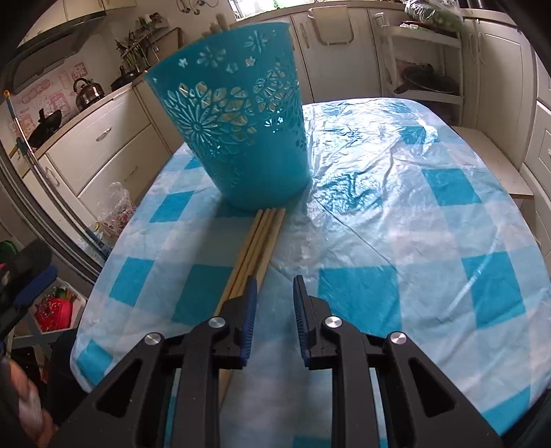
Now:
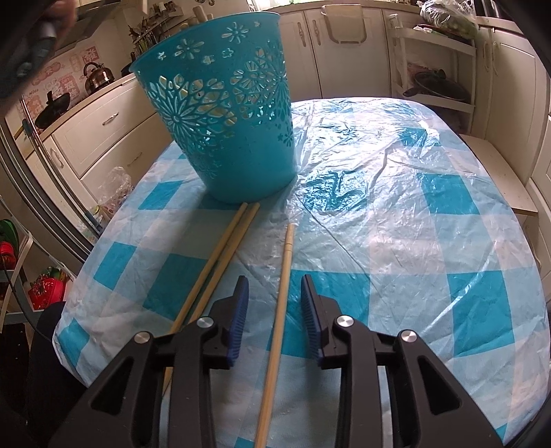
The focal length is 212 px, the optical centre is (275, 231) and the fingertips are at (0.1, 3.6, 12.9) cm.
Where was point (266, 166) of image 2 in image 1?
[284, 172]
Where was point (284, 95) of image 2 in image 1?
[299, 102]
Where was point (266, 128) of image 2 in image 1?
[286, 134]
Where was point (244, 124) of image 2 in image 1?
[265, 131]
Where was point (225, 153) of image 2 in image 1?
[247, 161]
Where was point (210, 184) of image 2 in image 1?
[229, 192]
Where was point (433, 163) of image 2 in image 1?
[435, 158]
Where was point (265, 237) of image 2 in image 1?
[292, 240]
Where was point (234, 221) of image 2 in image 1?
[253, 227]
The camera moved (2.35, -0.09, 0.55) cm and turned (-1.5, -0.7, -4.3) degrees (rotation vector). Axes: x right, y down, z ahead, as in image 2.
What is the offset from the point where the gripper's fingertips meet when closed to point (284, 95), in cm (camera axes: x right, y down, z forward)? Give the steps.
Same point in image 1: (299, 102)
Lens distortion: too large to triangulate
Estimated depth ≈ 14.8 cm
Right of the camera ≈ 0.8 cm
Down from the camera ≈ -11.2 cm
From the fingertips = (right, down, depth) − fingertips = (0.8, -11.2, 14.8) − (0.1, 3.6, 12.9) = (0.7, -14.8, 1.9) cm
Between the fingers? no
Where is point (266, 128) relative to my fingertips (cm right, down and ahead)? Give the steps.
Same point in image 1: (286, 134)
Lens distortion: too large to triangulate
Estimated depth ≈ 15.2 cm
Right of the camera ≈ -0.7 cm
Down from the camera ≈ -8.1 cm
From the fingertips = (right, down, depth) − fingertips = (-0.7, -8.1, 15.2) − (0.1, 3.6, 12.9) = (-0.8, -11.7, 2.3) cm
Between the fingers? no
